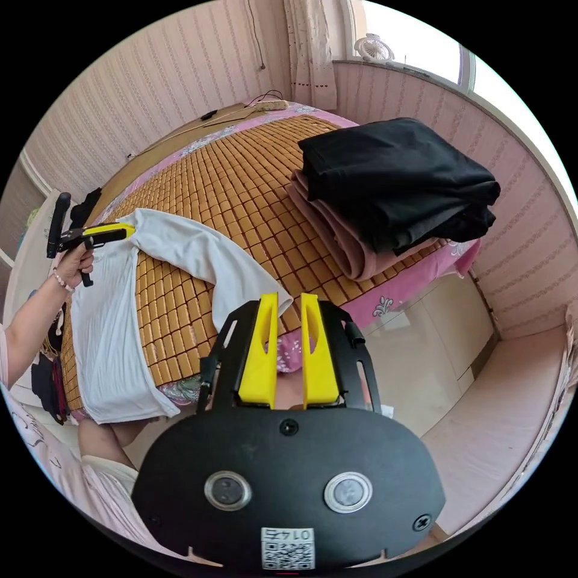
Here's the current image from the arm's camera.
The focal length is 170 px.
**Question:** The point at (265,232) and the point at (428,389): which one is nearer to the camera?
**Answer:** The point at (265,232).

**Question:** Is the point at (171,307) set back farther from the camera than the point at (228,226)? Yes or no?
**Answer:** No.

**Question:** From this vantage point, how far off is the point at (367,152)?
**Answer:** 5.8 inches.

